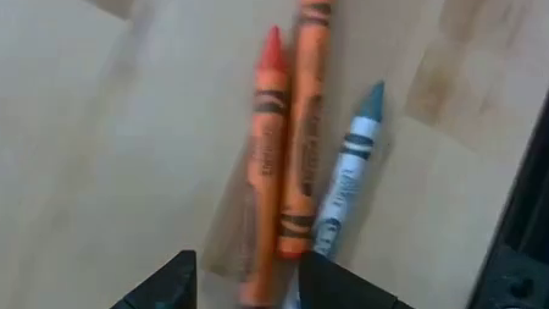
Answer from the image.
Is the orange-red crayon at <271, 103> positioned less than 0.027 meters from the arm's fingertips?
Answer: No
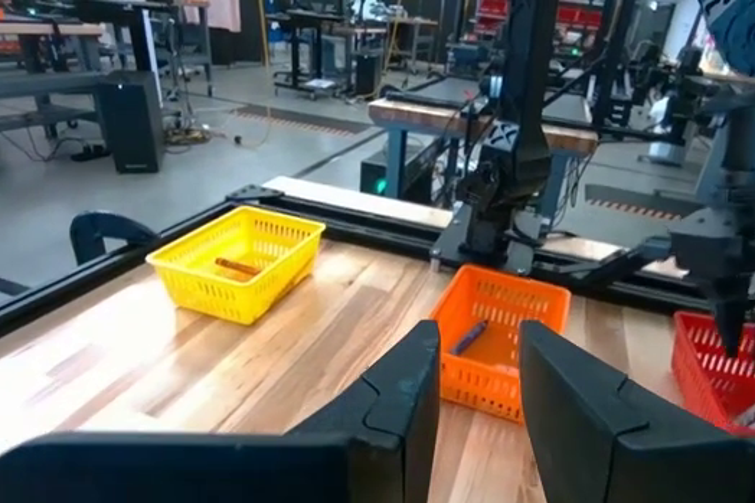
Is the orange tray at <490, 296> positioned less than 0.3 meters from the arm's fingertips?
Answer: No
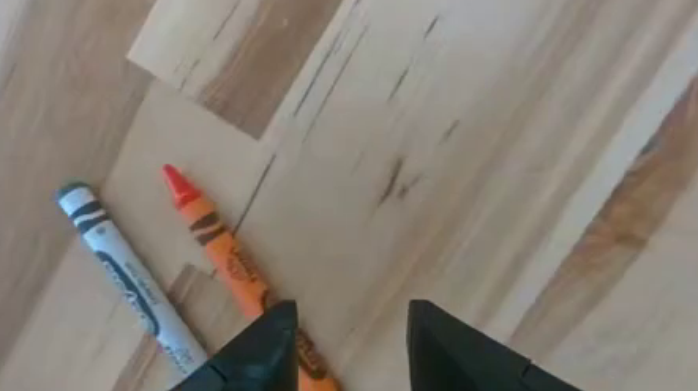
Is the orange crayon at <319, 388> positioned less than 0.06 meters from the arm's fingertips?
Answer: Yes
